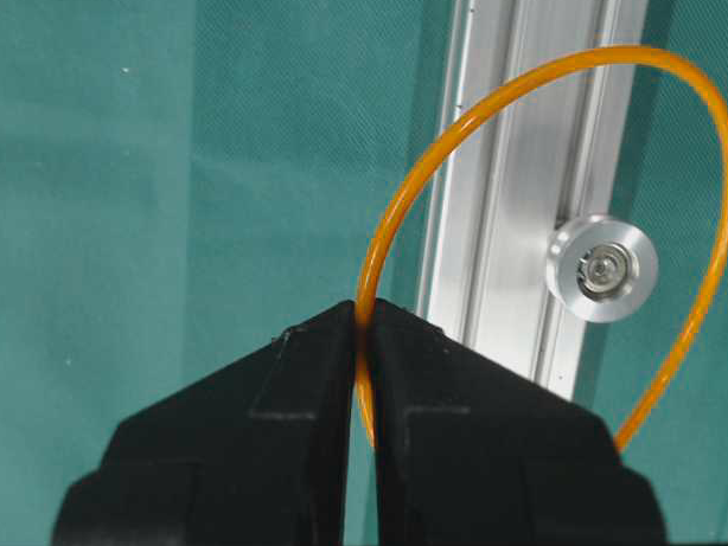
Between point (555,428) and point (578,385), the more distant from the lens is point (578,385).
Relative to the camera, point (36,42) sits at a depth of 26.1cm.
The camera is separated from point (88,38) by 26.2cm.
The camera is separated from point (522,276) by 27.0cm.
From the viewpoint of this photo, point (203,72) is 26.9cm away.
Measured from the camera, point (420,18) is 26.8cm away.
